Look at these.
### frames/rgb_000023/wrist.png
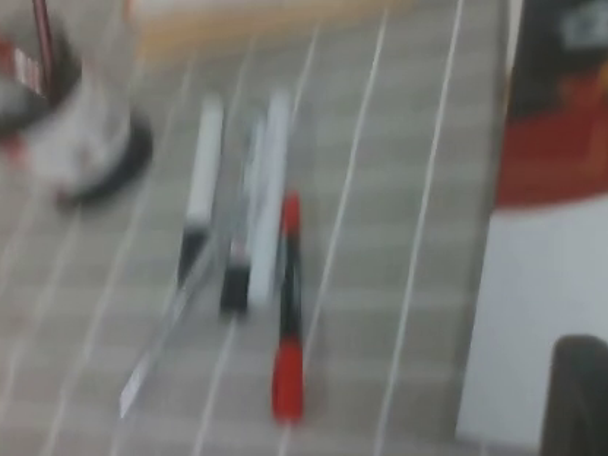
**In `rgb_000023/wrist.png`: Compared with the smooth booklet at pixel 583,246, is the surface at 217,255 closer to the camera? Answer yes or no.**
no

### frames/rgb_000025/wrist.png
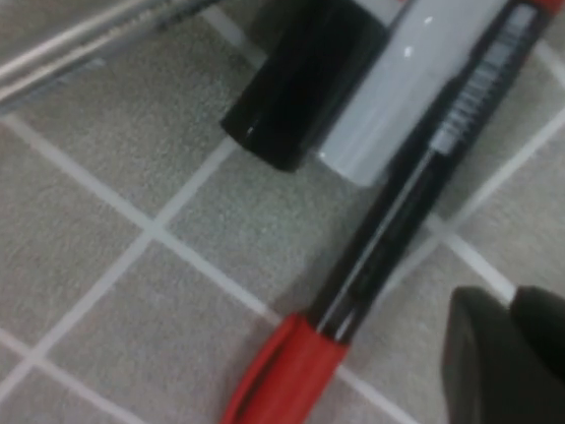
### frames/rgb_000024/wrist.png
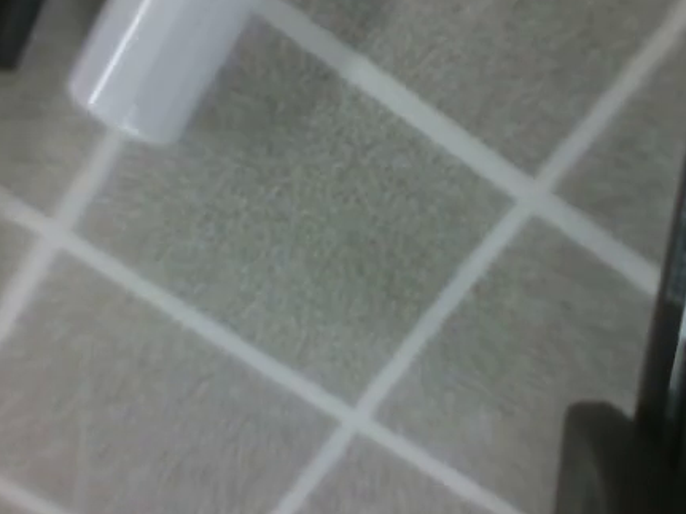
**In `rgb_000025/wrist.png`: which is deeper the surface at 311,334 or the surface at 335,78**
surface at 311,334

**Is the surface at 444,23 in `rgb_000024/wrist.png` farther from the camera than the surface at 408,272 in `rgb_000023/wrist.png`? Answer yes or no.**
no

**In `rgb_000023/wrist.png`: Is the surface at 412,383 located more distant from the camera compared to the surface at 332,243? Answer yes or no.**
no

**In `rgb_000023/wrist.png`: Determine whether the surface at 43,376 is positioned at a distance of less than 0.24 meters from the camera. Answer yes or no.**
no

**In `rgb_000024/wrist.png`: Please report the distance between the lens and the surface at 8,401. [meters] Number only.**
0.132

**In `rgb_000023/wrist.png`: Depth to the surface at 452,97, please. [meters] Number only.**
0.483

